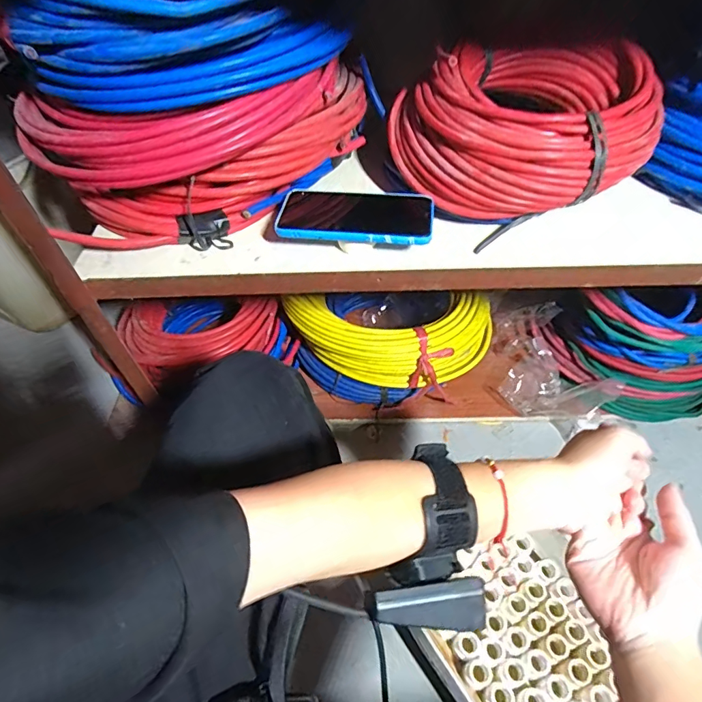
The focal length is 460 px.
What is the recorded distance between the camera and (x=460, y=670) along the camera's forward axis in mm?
589

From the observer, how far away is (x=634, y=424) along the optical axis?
0.816 m

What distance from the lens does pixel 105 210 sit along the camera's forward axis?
0.484 m

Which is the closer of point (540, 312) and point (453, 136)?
point (453, 136)

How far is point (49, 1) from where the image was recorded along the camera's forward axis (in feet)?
1.075

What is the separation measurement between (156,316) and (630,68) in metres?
0.783

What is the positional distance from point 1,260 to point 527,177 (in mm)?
861

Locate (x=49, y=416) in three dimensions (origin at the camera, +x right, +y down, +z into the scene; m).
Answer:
(-0.543, 0.118, 0.825)

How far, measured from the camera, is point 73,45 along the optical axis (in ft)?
1.190

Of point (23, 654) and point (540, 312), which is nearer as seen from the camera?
point (23, 654)

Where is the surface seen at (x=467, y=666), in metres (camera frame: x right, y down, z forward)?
(0.147, 0.398, 0.578)

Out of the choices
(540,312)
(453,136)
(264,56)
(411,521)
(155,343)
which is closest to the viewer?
(411,521)

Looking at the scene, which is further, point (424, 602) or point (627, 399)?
point (627, 399)

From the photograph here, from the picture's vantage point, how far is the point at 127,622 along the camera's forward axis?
175 millimetres

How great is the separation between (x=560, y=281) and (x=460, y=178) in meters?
0.148

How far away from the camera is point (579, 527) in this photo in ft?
1.023

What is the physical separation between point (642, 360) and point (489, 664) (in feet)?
1.662

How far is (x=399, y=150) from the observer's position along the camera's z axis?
0.510m

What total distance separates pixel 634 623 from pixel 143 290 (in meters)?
0.479

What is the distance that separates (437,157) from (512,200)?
0.088 metres

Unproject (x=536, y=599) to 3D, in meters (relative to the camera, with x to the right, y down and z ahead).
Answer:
(0.248, 0.331, 0.611)

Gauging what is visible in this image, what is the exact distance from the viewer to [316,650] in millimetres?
613

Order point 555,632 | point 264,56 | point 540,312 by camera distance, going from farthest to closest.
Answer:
point 540,312 > point 555,632 > point 264,56
